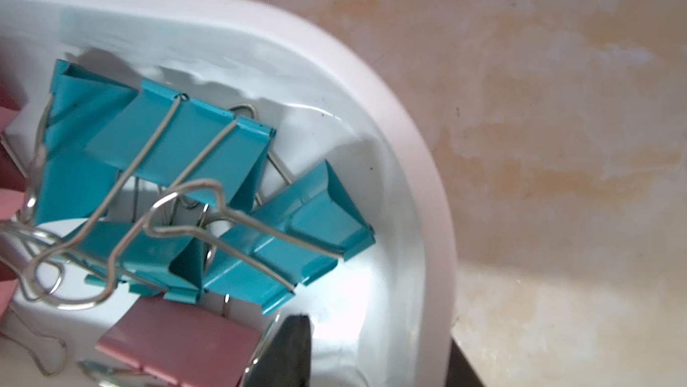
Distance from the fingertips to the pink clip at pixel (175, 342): three inches.
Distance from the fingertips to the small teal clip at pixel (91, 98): five inches.
